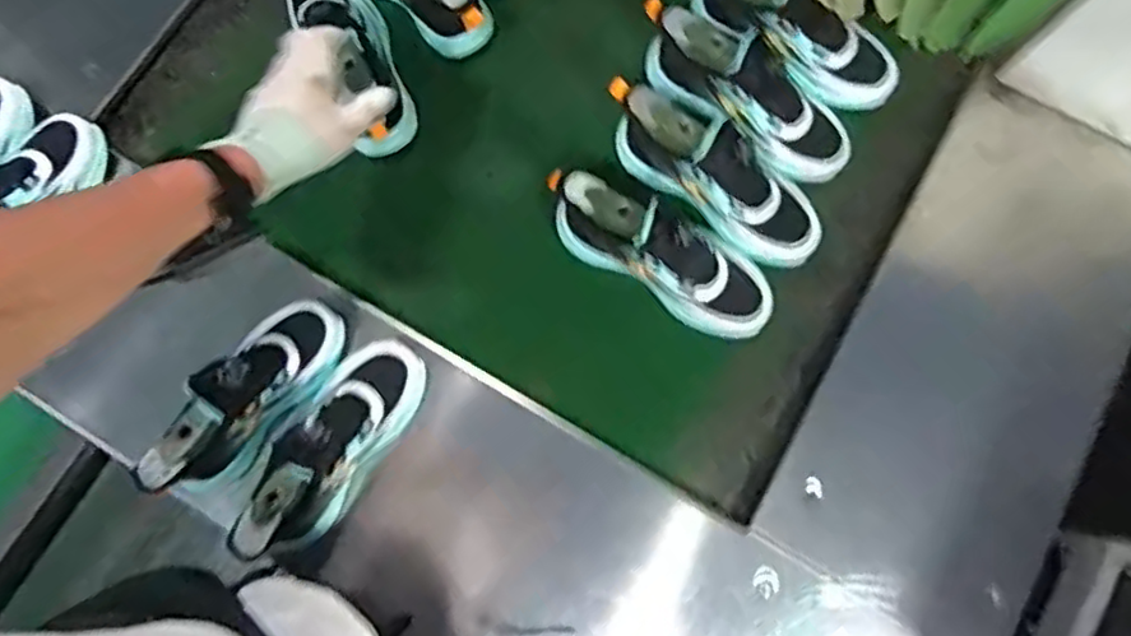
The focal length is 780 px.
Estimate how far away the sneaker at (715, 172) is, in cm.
76.5
